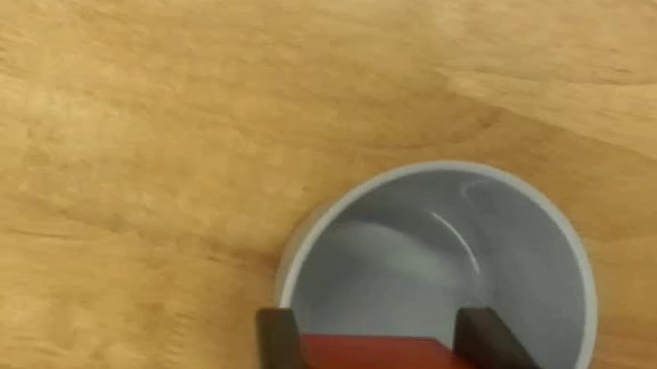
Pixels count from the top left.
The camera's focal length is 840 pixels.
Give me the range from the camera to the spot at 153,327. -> 268mm.
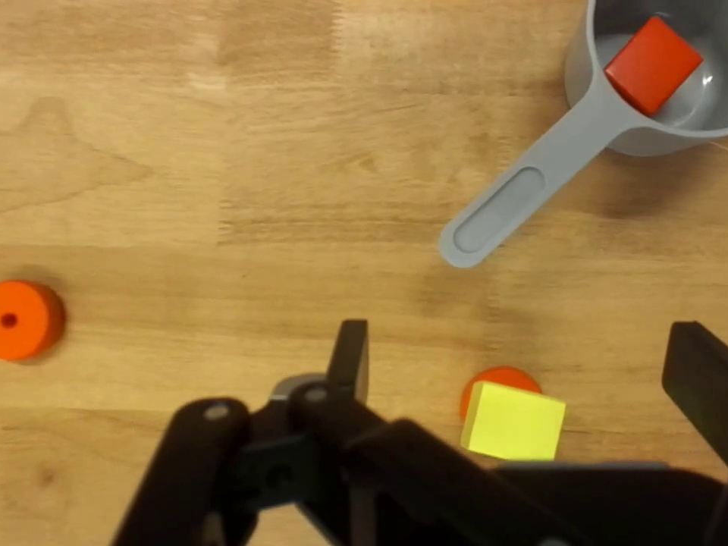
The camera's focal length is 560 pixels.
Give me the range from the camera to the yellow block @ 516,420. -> 215mm.
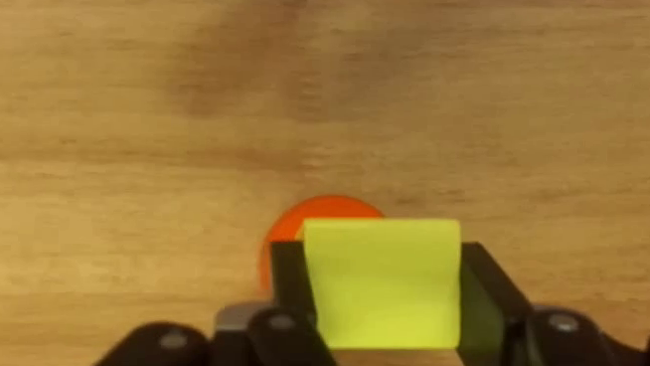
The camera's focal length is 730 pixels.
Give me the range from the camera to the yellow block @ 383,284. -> 159mm.
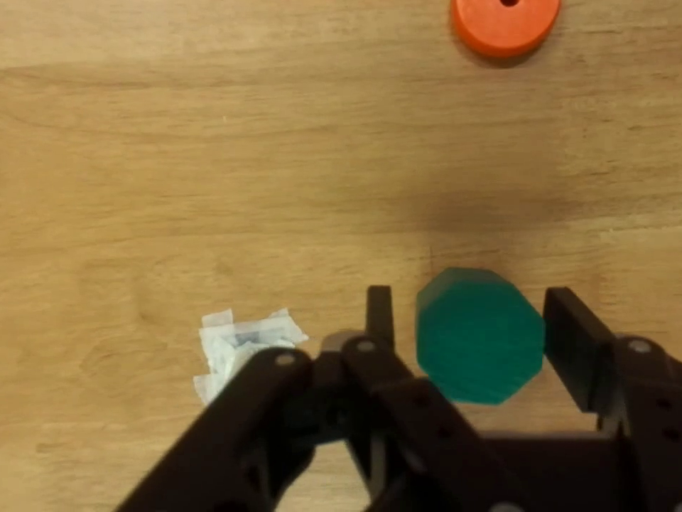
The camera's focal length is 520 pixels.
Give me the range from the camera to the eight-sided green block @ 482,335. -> 149mm.
